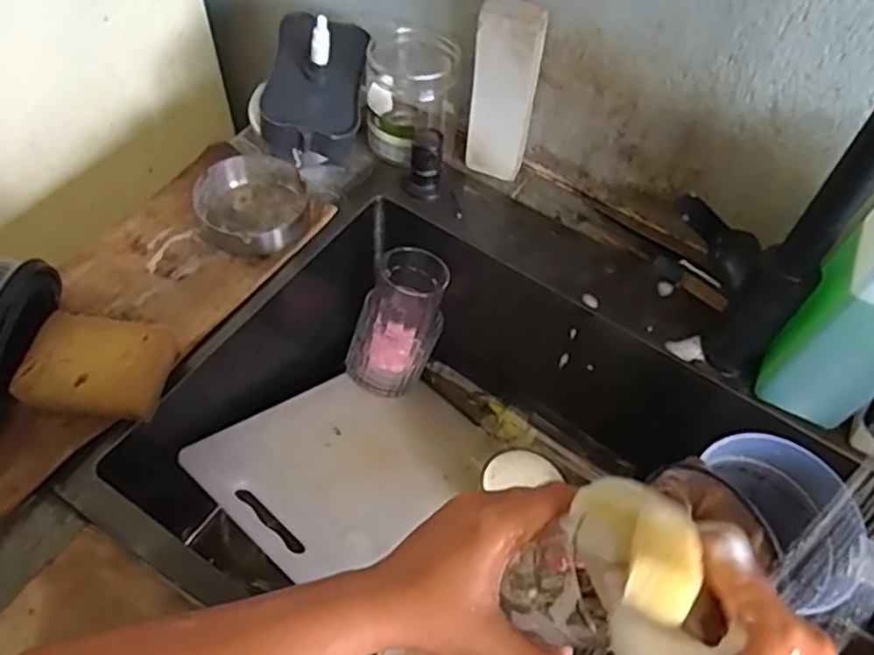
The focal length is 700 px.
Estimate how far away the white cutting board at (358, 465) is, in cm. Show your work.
Endpoints: (236, 525), (467, 418)
Actual size ≈ 24.1 cm
Size in pixels = √((467 − 236)² + (525 − 418)²) = 255 px
Depth = focal length × actual size ÷ size in pixels = 700 × 24.1 ÷ 255 = 66.2 cm
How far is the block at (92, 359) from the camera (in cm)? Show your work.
Endpoints: (25, 355), (169, 375)
Actual size ≈ 10.8 cm
Size in pixels = √((169 − 25)² + (375 − 355)²) = 145 px
Depth = focal length × actual size ÷ size in pixels = 700 × 10.8 ÷ 145 = 52.1 cm
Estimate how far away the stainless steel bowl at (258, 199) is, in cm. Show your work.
Endpoints: (192, 203), (309, 203)
Actual size ≈ 10.5 cm
Size in pixels = 309 − 192 = 117 px
Depth = focal length × actual size ÷ size in pixels = 700 × 10.5 ÷ 117 = 62.8 cm
